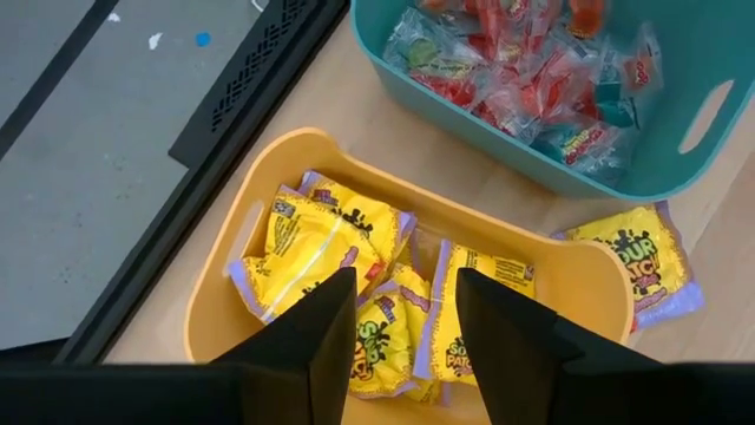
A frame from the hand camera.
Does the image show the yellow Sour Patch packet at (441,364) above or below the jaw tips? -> Below.
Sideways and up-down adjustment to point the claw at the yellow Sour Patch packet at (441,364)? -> Right by 1.0 inches, down by 3.9 inches.
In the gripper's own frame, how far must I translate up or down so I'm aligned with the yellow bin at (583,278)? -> Down by 1.9 inches.
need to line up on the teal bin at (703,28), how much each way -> Right by 7.0 inches, up by 3.3 inches.
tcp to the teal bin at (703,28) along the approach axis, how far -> 5.9 inches.
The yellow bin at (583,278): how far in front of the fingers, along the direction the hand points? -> 3.5 inches.
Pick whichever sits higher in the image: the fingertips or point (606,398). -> The fingertips.
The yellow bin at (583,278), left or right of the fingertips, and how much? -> Right by 4.0 inches.
